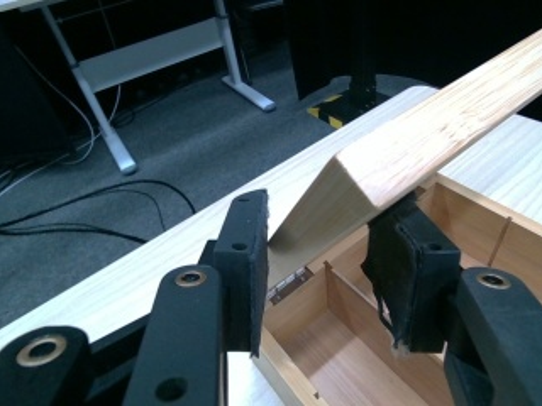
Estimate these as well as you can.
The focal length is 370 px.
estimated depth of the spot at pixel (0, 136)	170.5cm
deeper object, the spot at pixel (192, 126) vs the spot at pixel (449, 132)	the spot at pixel (192, 126)
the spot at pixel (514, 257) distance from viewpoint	30.0cm
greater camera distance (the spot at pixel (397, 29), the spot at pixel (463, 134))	the spot at pixel (397, 29)
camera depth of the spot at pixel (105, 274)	41.9cm
